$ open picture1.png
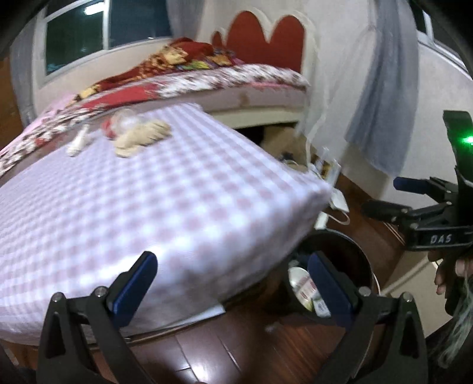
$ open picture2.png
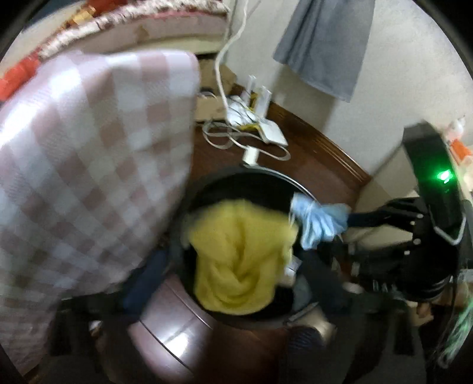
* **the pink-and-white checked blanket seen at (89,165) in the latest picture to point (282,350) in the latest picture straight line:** 514 mm
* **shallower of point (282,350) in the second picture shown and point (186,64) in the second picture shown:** Point (186,64) in the second picture shown
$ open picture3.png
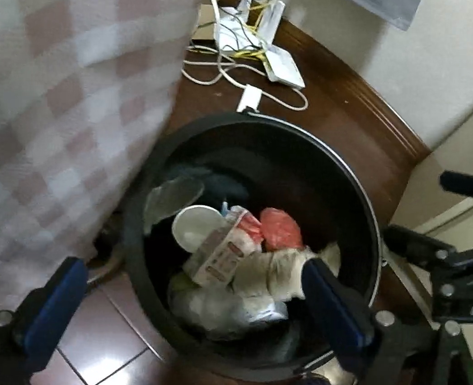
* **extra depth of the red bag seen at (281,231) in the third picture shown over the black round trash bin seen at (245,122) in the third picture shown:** 70 mm
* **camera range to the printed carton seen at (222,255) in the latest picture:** 331 mm
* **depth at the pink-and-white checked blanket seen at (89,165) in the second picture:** 74 mm
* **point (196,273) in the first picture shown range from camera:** 177 mm
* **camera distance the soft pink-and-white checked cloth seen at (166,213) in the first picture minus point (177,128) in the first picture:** -173 mm
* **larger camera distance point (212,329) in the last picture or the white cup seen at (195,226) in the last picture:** The white cup seen at (195,226) in the last picture
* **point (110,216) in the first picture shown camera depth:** 183 mm
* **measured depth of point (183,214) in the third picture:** 369 mm
